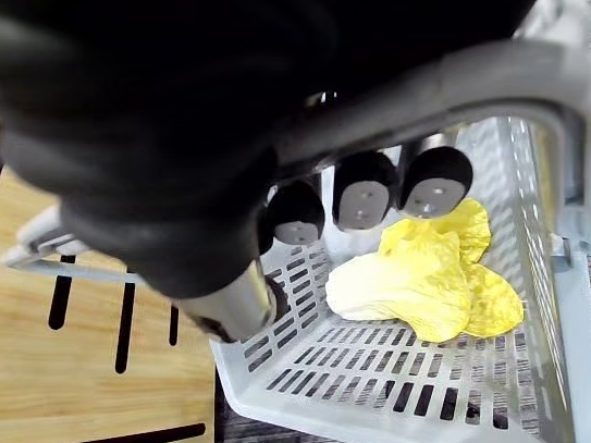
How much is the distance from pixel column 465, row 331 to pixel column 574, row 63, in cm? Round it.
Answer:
approx. 30 cm
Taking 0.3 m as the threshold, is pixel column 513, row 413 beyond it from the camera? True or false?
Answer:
false
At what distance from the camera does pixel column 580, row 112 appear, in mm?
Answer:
approx. 54 mm
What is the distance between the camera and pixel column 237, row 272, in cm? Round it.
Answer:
approx. 8 cm
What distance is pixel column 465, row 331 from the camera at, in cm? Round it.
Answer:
approx. 30 cm
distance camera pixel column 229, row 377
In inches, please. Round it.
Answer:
approx. 12 in
